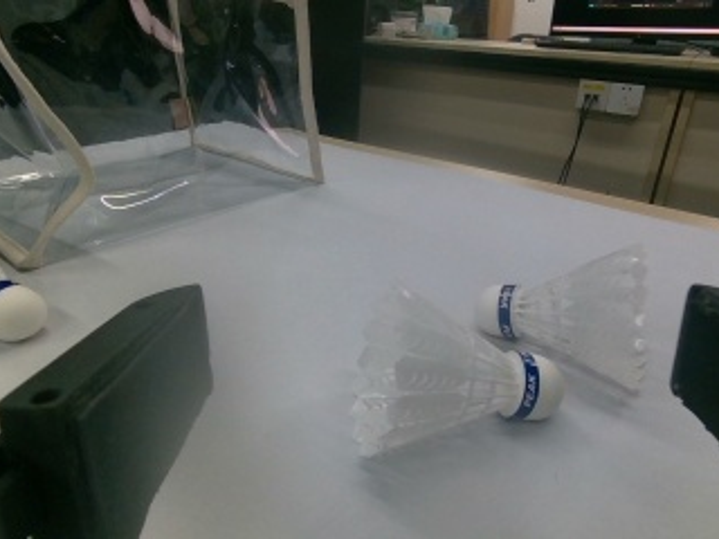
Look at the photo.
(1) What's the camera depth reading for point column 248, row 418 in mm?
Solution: It's about 196 millimeters away.
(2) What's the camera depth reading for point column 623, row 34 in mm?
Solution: It's about 1430 millimeters away.
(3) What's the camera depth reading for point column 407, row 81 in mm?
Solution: It's about 1575 millimeters away.
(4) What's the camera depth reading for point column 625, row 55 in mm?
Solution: It's about 1171 millimeters away.
